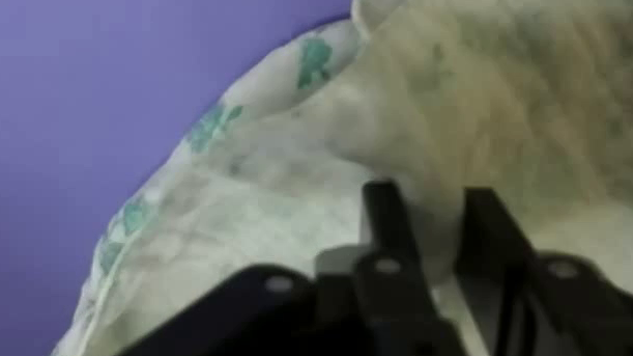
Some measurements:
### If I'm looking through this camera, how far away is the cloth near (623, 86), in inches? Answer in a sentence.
The distance between the lens and the cloth near (623, 86) is 7 in.

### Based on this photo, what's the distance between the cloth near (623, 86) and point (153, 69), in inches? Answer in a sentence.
The distance from the cloth near (623, 86) to point (153, 69) is 5 in.

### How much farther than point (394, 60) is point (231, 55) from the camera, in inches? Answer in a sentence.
Point (231, 55) is more remote from the camera than point (394, 60) by 1 in.

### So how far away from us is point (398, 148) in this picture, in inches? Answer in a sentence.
From the lens, point (398, 148) is about 7 in away.

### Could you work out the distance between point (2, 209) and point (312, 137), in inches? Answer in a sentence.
The direct distance between point (2, 209) and point (312, 137) works out to 4 in.

